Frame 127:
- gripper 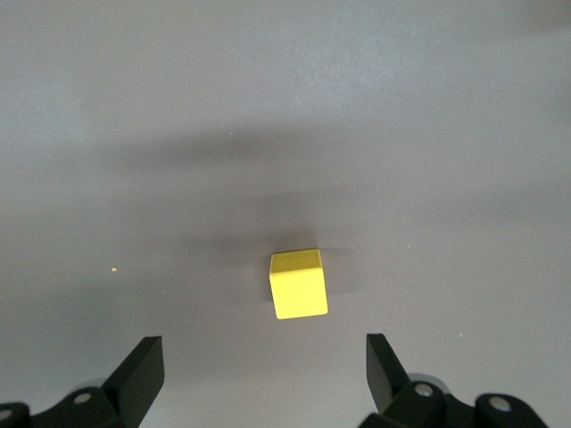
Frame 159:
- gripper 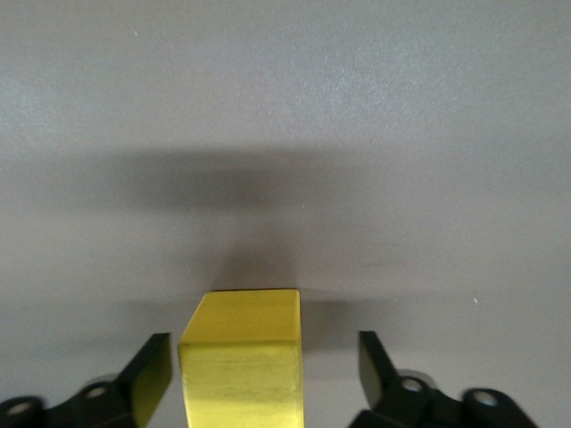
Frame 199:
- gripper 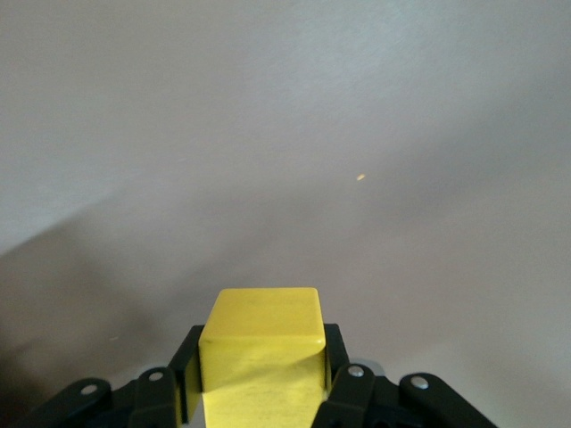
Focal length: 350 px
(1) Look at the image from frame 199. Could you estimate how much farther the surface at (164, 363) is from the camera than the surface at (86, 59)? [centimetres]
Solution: Approximately 6.8 cm
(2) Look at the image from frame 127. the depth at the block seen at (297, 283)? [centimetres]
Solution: Approximately 31.9 cm
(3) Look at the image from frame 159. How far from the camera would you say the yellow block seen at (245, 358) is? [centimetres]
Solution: Approximately 13.6 cm
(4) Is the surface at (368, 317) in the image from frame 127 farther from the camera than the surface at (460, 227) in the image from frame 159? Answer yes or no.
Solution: Yes
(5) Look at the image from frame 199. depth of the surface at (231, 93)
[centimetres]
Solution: Approximately 31.3 cm
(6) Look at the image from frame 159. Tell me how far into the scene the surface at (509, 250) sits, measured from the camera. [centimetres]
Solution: Approximately 17.1 cm
